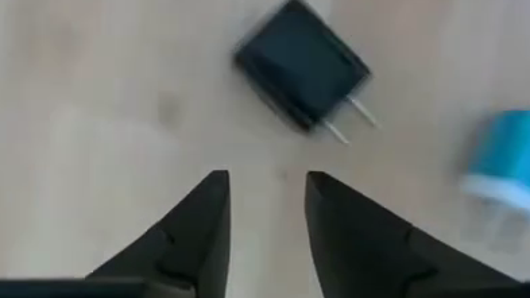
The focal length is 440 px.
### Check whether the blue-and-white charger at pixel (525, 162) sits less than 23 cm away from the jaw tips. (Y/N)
Y

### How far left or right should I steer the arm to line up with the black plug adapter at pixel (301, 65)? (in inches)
0.7 in right

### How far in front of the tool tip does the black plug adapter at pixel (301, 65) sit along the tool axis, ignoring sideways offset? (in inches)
2.4 in

